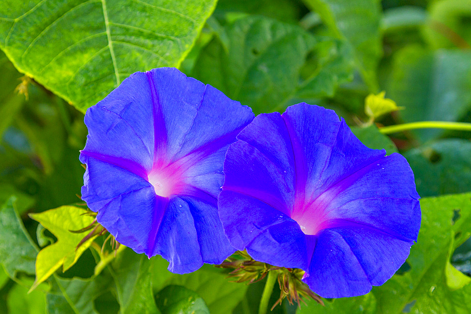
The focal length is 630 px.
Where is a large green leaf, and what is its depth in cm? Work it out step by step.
Location: (272, 64)
Edges: (197, 61), (351, 67)
Size in pixels = sqrt((351 - 197)**2 + (67 - 61)**2) = 154 px
Real size ~ 8.5 cm
Depth = focal length * real size / size in pixels = 630 * 8.5 / 154 = 34.8 cm
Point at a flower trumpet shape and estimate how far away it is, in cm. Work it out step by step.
Location: (162, 165)
Edges: (156, 69), (172, 271)
Size in pixels = sqrt((172 - 156)**2 + (271 - 69)**2) = 203 px
Real size ~ 6.9 cm
Depth = focal length * real size / size in pixels = 630 * 6.9 / 203 = 21.4 cm
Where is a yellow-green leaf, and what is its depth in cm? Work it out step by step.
Location: (63, 241)
Edges: (30, 290), (75, 206)
Size in pixels = sqrt((75 - 30)**2 + (290 - 206)**2) = 95 px
Real size ~ 3.7 cm
Depth = focal length * real size / size in pixels = 630 * 3.7 / 95 = 24.5 cm
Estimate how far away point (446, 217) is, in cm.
27.7
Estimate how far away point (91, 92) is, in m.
0.247
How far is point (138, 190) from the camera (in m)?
0.206
